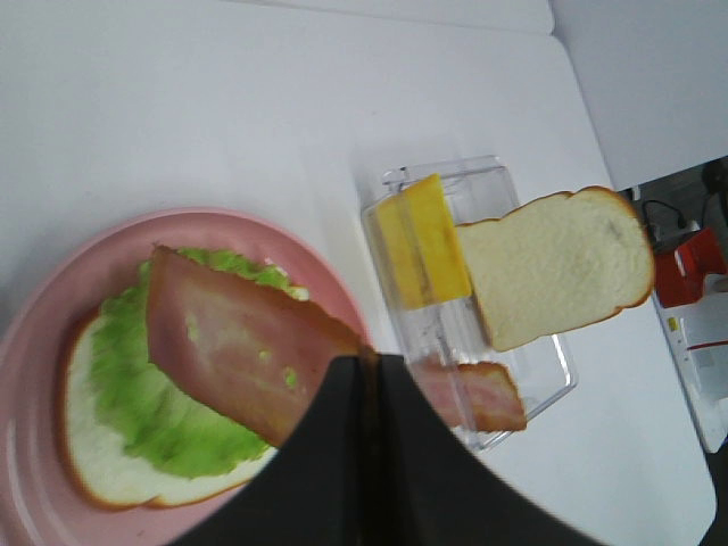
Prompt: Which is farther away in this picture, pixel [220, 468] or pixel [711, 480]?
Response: pixel [711, 480]

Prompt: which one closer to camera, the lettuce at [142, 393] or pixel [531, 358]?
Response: lettuce at [142, 393]

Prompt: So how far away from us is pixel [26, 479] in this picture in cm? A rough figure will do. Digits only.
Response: 25

